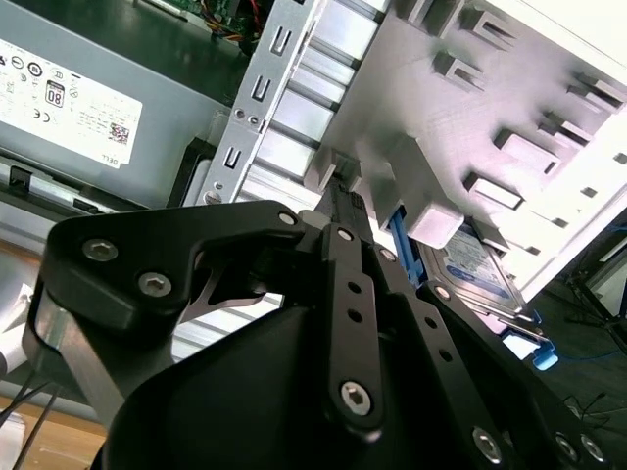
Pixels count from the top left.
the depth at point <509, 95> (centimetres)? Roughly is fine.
33 centimetres
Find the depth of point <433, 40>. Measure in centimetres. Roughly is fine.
31 centimetres
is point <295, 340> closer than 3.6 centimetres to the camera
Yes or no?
no
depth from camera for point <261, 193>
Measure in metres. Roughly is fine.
0.40 metres
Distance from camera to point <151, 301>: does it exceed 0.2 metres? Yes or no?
no
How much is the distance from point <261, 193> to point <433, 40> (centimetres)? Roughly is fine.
21 centimetres
